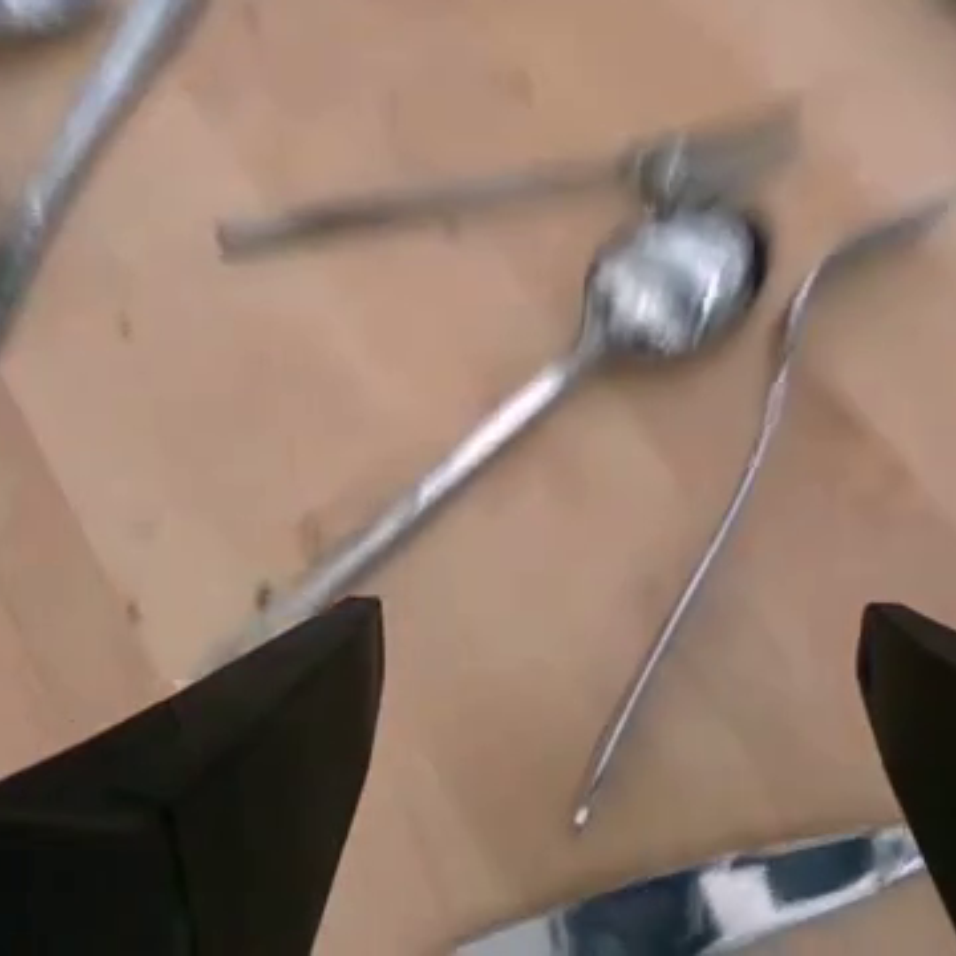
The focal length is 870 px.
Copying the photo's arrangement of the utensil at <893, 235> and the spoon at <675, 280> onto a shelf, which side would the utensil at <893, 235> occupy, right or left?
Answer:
right
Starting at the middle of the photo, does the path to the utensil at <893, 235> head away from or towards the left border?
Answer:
away from
